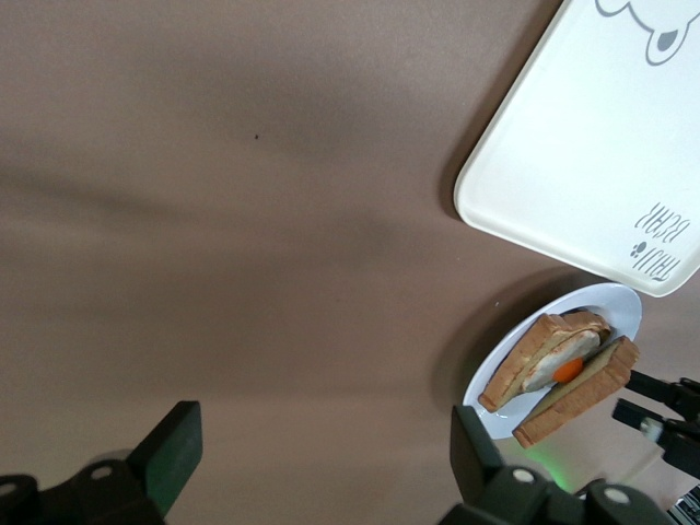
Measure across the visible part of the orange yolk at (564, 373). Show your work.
Physical span ≈ 3.0 cm
Edge pixels: (553, 379), (582, 365)
Apparent span = √((582 − 553)² + (379 − 365)²) = 32 px
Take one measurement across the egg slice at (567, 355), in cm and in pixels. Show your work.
Physical span ≈ 8.9 cm
Edge pixels: (521, 388), (597, 334)
Apparent span = √((597 − 521)² + (388 − 334)²) = 93 px
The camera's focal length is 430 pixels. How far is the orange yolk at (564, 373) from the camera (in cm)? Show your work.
Depth = focal length × physical span ÷ apparent span = 430 × 3.0 ÷ 32 = 40.3 cm
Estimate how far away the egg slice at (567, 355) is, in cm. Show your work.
Depth = focal length × physical span ÷ apparent span = 430 × 8.9 ÷ 93 = 41.2 cm
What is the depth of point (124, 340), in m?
0.272
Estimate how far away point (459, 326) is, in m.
0.393
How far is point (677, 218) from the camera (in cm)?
42.5
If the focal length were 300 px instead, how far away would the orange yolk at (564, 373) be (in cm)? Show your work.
Depth = focal length × physical span ÷ apparent span = 300 × 3.0 ÷ 32 = 28.1 cm
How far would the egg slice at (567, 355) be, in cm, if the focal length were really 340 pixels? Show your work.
Depth = focal length × physical span ÷ apparent span = 340 × 8.9 ÷ 93 = 32.5 cm
